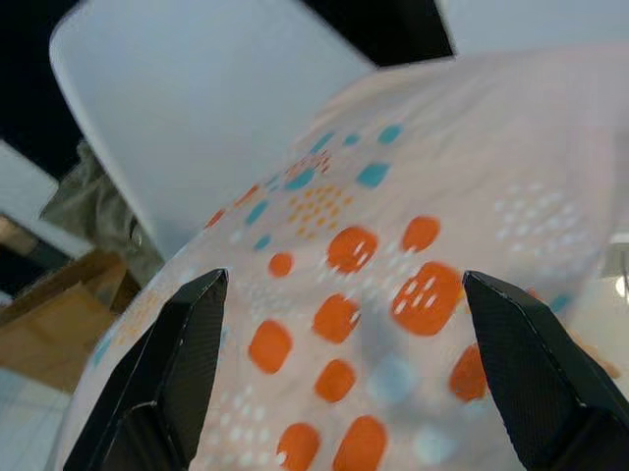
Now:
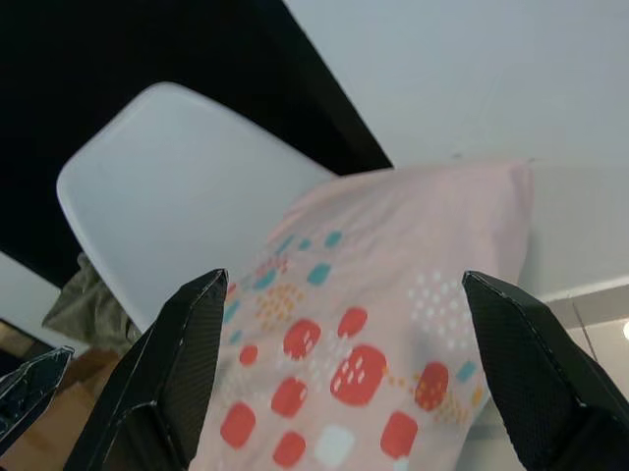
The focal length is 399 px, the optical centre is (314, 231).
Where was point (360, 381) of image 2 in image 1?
[429, 305]
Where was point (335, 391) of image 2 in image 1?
[397, 315]
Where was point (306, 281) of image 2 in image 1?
[355, 182]
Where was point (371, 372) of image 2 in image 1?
[444, 296]
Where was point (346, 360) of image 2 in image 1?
[412, 279]
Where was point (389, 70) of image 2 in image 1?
out of view
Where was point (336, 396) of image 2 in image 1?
[398, 322]
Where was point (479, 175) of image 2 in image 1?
[594, 63]
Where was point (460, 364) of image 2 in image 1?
[555, 295]
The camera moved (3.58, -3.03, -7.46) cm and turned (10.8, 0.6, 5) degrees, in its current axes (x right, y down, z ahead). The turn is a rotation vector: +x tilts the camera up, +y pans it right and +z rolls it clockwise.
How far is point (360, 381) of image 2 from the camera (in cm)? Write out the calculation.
Same point in image 1: (429, 305)
Lens distortion: small
With the camera's turn undone = (429, 305) rotated by (-10.8, -0.6, -5) degrees = (440, 375)
Shift in x = 440 - 360 = 80 px
Pixels from centre = 440 - 314 = 126 px
Depth = (focal length * move right - pixels from centre * move ahead) / shift = (399 * 3.58 - 126 * (-7.46)) / 80 = (1428.42 - (-939.96)) / 80 = 2368.38 / 80 = 29.6 cm
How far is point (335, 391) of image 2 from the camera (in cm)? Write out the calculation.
Same point in image 1: (397, 315)
Lens distortion: small
With the camera's turn undone = (397, 315) rotated by (-10.8, -0.6, -5) degrees = (408, 389)
Shift in x = 408 - 335 = 73 px
Pixels from centre = 408 - 314 = 94 px
Depth = (focal length * move right - pixels from centre * move ahead) / shift = (399 * 3.58 - 94 * (-7.46)) / 73 = (1428.42 - (-701.24)) / 73 = 2129.66 / 73 = 29.2 cm
